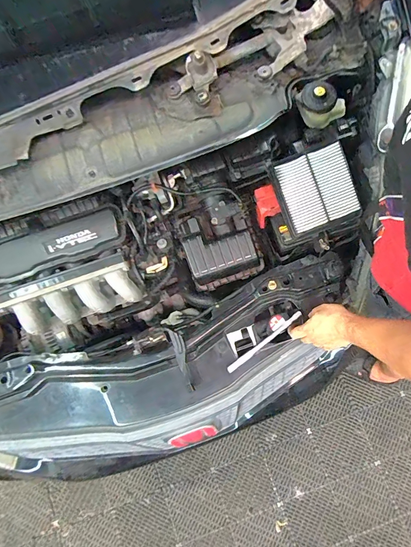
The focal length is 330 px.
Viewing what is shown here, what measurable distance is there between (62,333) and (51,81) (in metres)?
0.570

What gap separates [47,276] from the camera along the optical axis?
2.519 feet

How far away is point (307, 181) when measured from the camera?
68.9 centimetres

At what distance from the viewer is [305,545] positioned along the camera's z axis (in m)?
1.119

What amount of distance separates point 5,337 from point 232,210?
2.385 feet

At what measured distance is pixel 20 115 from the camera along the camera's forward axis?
703 millimetres

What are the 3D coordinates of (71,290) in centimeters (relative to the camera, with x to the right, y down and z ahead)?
(-28.7, 4.7, 82.0)

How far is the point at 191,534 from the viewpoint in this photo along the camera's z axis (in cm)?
121.5

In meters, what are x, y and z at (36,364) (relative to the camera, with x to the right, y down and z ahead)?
(-0.351, 0.206, 0.784)

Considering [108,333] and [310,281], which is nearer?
[310,281]

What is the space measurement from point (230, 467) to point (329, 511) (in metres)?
0.420

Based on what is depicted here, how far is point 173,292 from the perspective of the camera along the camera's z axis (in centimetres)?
95.1

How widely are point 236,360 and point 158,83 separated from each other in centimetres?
59.7

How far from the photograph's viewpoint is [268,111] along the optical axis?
2.298 ft

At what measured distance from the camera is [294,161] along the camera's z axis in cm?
68.2

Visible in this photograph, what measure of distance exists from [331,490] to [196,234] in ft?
3.703

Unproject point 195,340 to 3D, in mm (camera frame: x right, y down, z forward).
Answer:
(-13, 152, 735)

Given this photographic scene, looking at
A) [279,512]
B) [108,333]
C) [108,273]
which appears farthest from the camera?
[279,512]

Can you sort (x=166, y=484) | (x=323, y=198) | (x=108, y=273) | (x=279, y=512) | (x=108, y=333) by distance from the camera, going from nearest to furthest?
(x=323, y=198)
(x=108, y=273)
(x=108, y=333)
(x=279, y=512)
(x=166, y=484)

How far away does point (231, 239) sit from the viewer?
739 millimetres

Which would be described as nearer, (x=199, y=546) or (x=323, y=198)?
(x=323, y=198)

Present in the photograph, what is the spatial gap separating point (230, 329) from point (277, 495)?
899 mm
